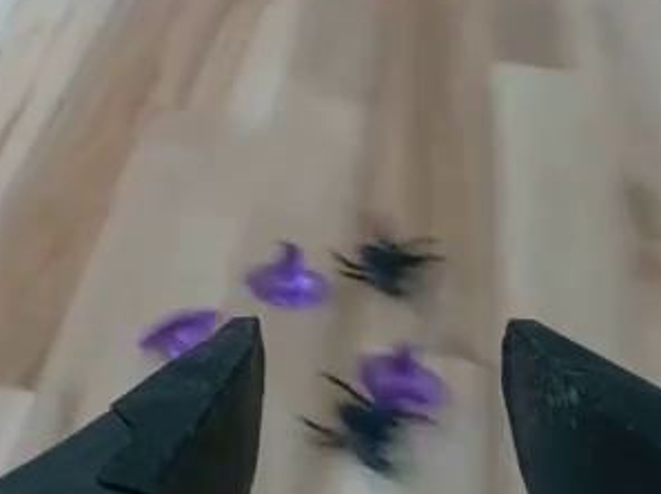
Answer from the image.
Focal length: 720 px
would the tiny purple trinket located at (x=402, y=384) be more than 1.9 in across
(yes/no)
no
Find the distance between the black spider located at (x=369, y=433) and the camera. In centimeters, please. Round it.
Roughly 20 cm from the viewpoint.
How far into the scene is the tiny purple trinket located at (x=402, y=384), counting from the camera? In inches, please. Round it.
About 8 in.
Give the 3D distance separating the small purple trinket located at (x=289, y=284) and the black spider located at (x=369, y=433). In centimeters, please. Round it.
I'd say 5 cm.
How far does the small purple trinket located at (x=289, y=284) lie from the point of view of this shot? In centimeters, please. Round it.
23 cm.
